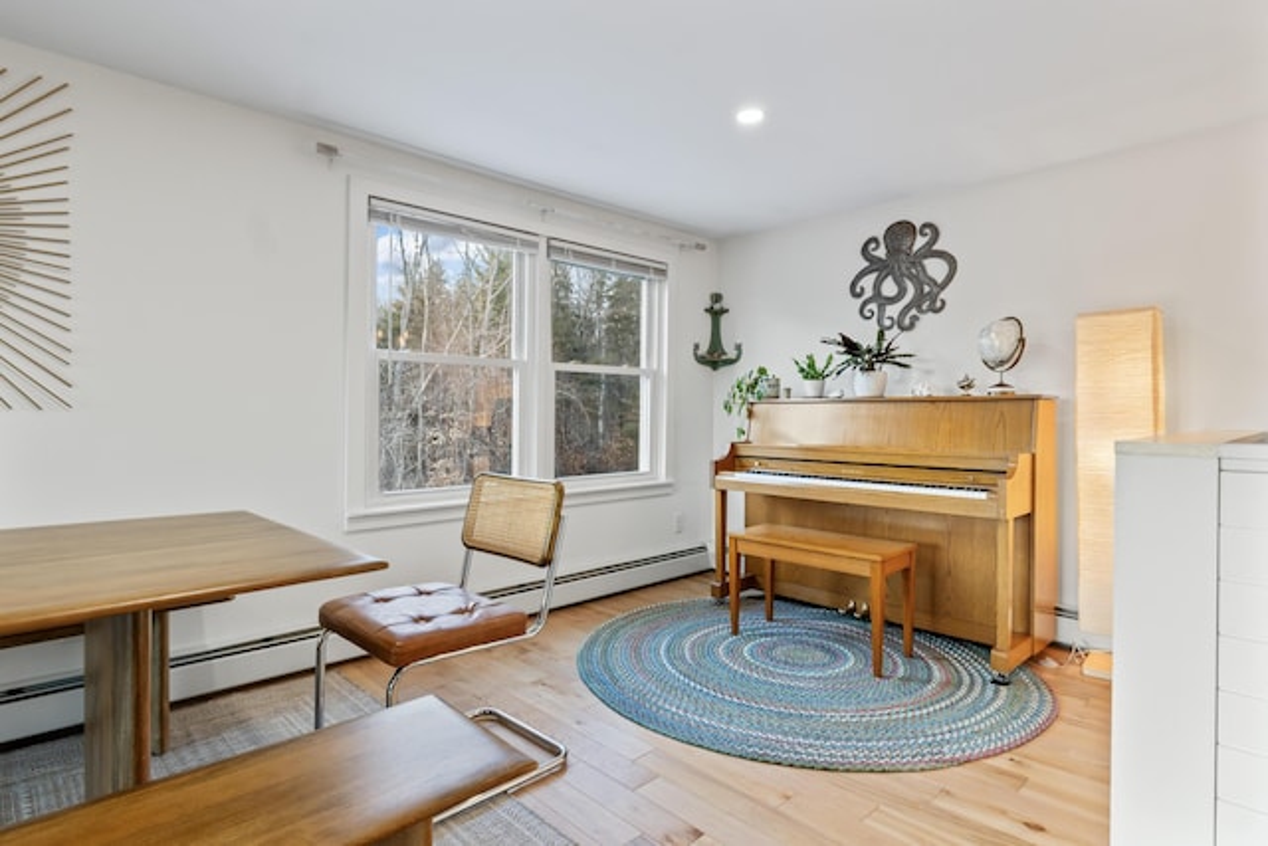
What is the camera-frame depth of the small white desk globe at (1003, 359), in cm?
305.7
